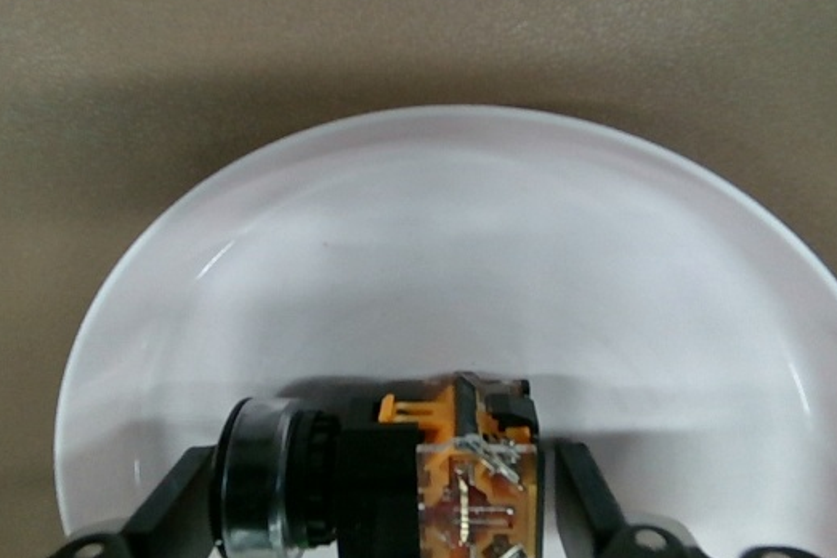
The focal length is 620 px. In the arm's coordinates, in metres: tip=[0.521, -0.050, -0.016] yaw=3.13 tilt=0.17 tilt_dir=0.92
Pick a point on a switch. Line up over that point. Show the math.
Switch: pixel (393, 488)
Going straight down, the gripper lands at: (387, 460)
Gap right in the image ~ 0.007 m
Gap up in the image ~ 0.016 m (as if seen from straight overhead; perspective puts the point's pixel below the landing spot)
Image right, in the arm's axes = (cos(yaw), sin(yaw)) = (cos(3.13), sin(3.13)) = (-1.000, 0.012)
Image up, in the arm's axes = (-sin(yaw), cos(yaw)) = (-0.012, -1.000)
Move = gap right * image right + gap up * image up = 0.007 * (-1.000, 0.012) + 0.016 * (-0.012, -1.000) = (-0.007, -0.016) m
New position = tip + move = (0.521, -0.050) + (-0.007, -0.016) = (0.514, -0.066) m
Distance to move = sqrt((-0.007)**2 + (-0.016)**2) = 0.017 m
Lined up to begin with (within 0.02 m)? 0.017 < 0.02, so yes
